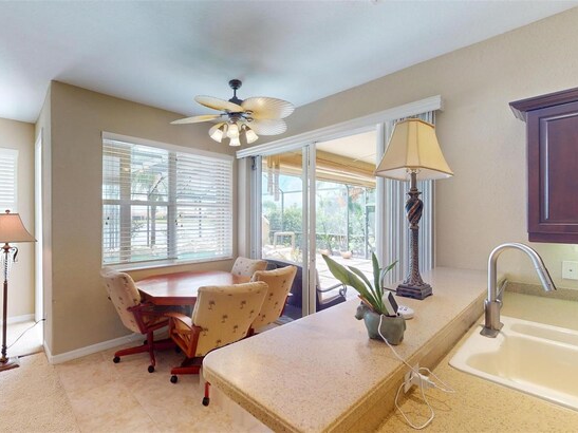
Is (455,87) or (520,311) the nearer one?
(520,311)

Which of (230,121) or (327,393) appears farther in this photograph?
(230,121)

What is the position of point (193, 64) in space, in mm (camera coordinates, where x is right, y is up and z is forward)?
(-807, 1282, 2437)

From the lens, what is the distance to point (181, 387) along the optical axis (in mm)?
2354

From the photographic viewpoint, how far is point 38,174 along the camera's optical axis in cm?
353

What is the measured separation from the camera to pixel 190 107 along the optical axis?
3389mm

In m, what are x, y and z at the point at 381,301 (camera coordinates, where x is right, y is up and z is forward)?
(0.29, -0.27, 0.92)

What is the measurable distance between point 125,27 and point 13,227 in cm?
217

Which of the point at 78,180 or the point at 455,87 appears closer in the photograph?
the point at 455,87

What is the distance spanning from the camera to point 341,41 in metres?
2.14

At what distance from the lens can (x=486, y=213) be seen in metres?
2.12

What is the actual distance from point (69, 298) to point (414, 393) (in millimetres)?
3157

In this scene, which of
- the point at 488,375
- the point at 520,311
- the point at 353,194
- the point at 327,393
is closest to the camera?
the point at 327,393

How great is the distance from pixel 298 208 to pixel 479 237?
182 cm

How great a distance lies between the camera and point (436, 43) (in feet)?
7.18

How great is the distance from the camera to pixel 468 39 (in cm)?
213

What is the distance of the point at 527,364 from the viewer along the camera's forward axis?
1235mm

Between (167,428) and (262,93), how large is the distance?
2.95m

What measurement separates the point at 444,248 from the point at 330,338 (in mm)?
1744

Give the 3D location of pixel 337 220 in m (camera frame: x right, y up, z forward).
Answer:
(0.53, -0.04, 3.20)

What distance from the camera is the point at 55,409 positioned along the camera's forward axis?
6.77ft

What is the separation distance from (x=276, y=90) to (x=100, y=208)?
2.19m

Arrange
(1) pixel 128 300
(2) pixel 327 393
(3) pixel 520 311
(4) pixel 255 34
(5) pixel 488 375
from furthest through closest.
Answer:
(1) pixel 128 300, (4) pixel 255 34, (3) pixel 520 311, (5) pixel 488 375, (2) pixel 327 393
